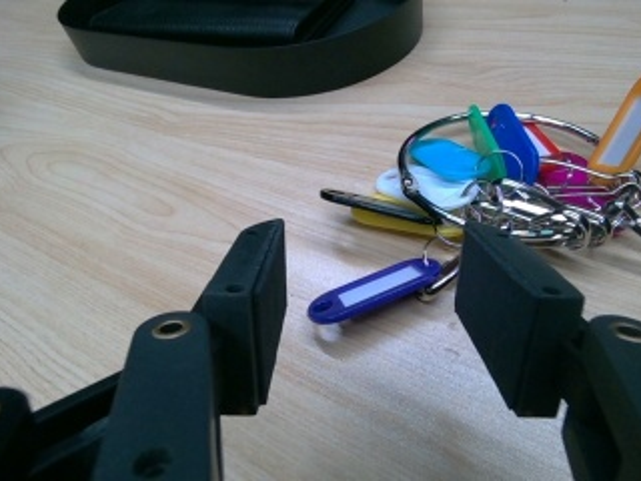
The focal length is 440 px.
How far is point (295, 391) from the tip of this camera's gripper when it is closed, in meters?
0.05

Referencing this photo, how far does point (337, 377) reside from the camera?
13.7 cm

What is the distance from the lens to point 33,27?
417 millimetres

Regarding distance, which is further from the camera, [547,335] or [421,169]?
[421,169]

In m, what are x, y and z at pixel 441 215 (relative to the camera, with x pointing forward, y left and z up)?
(0.151, -0.043, 0.009)

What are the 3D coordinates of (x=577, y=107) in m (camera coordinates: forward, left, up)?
(0.203, -0.124, 0.064)

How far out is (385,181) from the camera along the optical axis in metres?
0.19

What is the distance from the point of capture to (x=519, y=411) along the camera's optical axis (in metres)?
0.08

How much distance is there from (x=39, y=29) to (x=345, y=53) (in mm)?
336

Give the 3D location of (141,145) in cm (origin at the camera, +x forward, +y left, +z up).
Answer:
(24.8, 10.1, 5.4)

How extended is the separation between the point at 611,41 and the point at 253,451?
0.27m

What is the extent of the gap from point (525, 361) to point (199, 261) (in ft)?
0.45

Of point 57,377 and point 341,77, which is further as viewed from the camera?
point 341,77

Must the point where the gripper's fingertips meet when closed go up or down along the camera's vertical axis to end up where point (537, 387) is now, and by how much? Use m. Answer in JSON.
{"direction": "down", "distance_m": 0.019}

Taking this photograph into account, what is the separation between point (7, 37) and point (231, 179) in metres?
0.35

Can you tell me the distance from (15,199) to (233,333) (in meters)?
0.22

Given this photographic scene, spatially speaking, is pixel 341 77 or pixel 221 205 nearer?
pixel 221 205

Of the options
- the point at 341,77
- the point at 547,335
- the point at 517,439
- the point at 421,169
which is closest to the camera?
the point at 547,335

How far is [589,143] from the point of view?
18.5cm

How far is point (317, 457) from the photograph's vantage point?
0.402ft

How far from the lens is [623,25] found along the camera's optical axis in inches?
9.65

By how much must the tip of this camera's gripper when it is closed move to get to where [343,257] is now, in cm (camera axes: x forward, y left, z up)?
(5.7, 0.4, 0.0)

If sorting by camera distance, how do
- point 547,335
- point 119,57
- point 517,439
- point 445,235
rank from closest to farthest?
1. point 547,335
2. point 517,439
3. point 445,235
4. point 119,57

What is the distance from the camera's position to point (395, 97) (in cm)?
23.5

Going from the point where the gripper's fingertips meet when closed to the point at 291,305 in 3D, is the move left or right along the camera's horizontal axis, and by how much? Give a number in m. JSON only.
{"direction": "left", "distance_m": 0.024}

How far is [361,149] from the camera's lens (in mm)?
211

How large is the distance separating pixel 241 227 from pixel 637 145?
0.15 m
